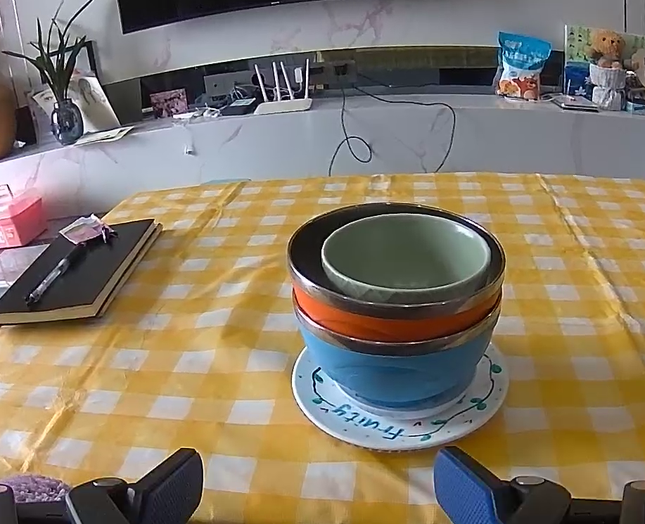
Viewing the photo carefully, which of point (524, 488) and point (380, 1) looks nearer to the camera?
point (524, 488)

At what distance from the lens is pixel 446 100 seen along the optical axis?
1689 mm

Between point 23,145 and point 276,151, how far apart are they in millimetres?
1190

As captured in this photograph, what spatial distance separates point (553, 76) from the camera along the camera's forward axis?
1741 millimetres

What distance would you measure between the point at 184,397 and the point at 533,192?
51.6 centimetres

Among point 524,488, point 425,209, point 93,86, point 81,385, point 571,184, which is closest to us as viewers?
point 524,488

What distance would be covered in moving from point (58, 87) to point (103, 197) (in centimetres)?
49.4

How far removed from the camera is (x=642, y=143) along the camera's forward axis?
1.548 metres

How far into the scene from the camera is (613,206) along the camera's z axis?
607 millimetres

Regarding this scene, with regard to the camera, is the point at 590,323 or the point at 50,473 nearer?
the point at 50,473

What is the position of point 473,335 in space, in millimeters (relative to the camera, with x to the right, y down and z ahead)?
(80, 38, 269)

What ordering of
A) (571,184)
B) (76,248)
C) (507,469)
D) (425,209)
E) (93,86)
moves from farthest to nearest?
(93,86) > (571,184) > (76,248) > (425,209) > (507,469)

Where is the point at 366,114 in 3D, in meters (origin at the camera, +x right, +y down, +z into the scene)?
(0.140, -0.481, 1.656)

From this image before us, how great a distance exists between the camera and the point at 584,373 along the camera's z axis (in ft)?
1.119

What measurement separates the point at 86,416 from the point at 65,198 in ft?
5.955

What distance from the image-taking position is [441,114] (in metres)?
1.626

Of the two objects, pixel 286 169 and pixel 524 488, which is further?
pixel 286 169

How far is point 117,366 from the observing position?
0.400 meters

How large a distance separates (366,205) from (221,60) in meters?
1.743

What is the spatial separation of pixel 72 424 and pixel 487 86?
186.4cm

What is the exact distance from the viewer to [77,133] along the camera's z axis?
6.151 feet

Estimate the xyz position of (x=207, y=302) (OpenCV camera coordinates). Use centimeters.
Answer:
(-10.6, 3.7, 47.8)

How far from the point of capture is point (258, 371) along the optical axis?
0.380 metres
